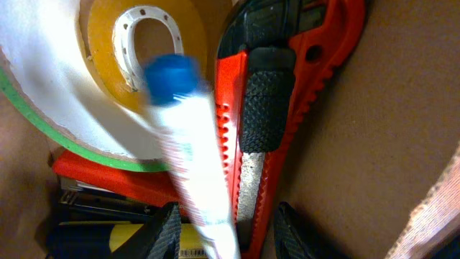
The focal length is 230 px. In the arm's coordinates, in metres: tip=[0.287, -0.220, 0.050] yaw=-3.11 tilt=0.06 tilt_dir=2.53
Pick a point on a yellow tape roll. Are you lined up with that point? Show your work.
Yellow tape roll: pixel (108, 10)
Where the gripper would land: (228, 212)
Offset right in the picture ≈ -0.049 m
Offset up in the picture ≈ 0.073 m
Picture right, in the arm's axes = (cos(yaw), sin(yaw)) = (cos(-3.11), sin(-3.11)) = (-1.000, -0.032)
Picture up, in the arm's axes = (-sin(yaw), cos(yaw)) = (0.032, -1.000)
Move = offset right × picture right + offset up × picture up = -0.049 × (-1.000, -0.032) + 0.073 × (0.032, -1.000) = (0.051, -0.071) m
New position = tip + move = (0.287, -0.220) + (0.051, -0.071) = (0.338, -0.291) m
Length of the move = √(0.051² + (-0.071)²) = 0.087 m
Lined up (within 0.02 m)? 0.087 ≥ 0.02, so no
